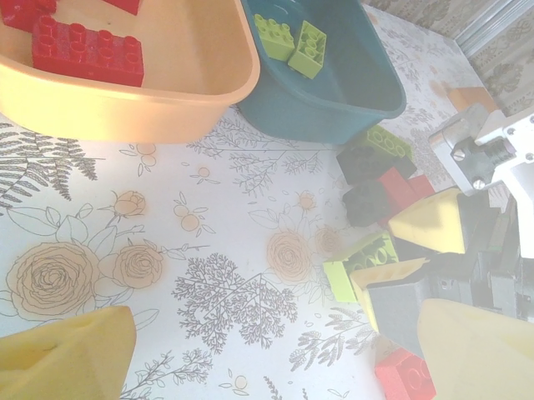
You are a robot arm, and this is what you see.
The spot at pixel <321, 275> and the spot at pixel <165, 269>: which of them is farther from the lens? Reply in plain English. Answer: The more distant is the spot at pixel <321, 275>.
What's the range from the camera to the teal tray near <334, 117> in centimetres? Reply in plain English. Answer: I'd say 26.0 cm.
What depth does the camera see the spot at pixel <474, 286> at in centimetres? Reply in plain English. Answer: I'd say 15.9 cm.
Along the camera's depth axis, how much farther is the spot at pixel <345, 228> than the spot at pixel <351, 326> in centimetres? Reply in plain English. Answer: Looks like 4.2 cm.
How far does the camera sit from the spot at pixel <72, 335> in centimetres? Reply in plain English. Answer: The depth is 7.3 cm.
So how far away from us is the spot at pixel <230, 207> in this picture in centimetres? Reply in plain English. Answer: I'd estimate 23.7 cm.
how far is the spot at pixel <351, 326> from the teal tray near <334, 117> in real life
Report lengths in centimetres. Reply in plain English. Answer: I'd say 16.3 cm.
